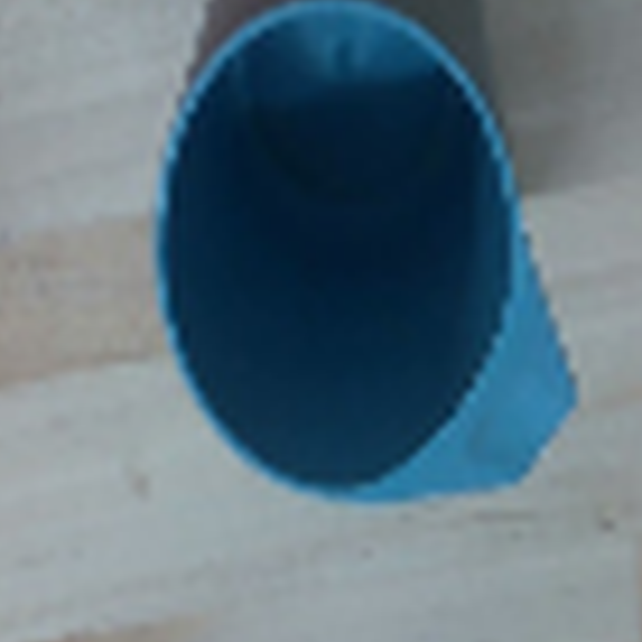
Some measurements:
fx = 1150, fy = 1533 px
**Question:** What's the z-distance of pixel x=51, y=283 from the camera (mm)?
**Answer:** 342 mm

**Question:** Judge whether pixel x=172, y=618 lies more than 200 mm away from the camera.
**Answer:** yep

**Question:** Give me the range from the camera to pixel x=265, y=590. (Unit: mm)
**Answer:** 370 mm

**Question:** How far is pixel x=609, y=600 from where the picture was taken (mm)?
**Answer:** 366 mm

**Question:** Is pixel x=125, y=535 less than 460 mm from the camera?
**Answer:** yep

**Question:** Checking: how far is pixel x=246, y=497 from my camera right now (mm)?
**Answer:** 360 mm

**Question:** How far is pixel x=311, y=516 from where the picture was taken (mm)?
**Answer:** 361 mm

